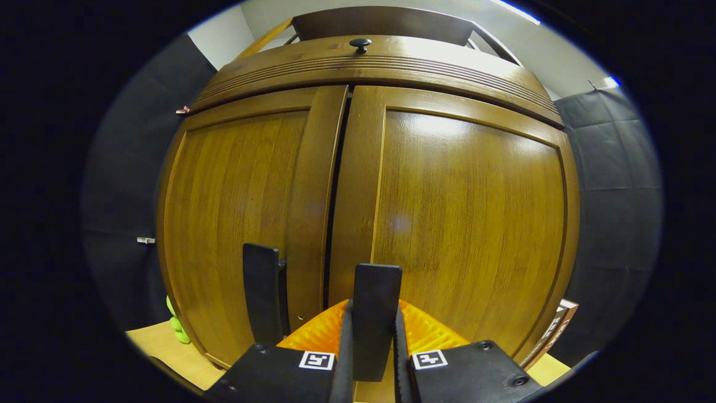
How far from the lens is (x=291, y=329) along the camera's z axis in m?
0.14

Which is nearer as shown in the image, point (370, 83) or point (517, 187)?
point (517, 187)

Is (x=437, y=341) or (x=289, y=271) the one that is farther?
(x=289, y=271)

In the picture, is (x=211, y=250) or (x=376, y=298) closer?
(x=376, y=298)

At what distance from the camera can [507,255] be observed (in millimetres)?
131

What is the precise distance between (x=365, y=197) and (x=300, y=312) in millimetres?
130

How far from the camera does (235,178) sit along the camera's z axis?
171 millimetres

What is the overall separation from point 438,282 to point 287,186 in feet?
0.52

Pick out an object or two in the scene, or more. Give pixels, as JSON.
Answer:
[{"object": "green toy", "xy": [175, 328]}]

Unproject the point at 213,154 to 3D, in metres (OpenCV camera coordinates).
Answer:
(-0.169, -0.064, 0.178)

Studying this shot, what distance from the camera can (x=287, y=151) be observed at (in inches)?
6.66

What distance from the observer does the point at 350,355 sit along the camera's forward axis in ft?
0.21

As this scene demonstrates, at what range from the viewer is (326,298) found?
14.8cm

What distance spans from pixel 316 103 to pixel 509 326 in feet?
1.09

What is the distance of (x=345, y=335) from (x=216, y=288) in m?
0.18

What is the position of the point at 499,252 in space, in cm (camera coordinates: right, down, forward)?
(12.2, 4.8, 13.2)

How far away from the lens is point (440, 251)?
140 mm

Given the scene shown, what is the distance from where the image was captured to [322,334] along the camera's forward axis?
0.08m
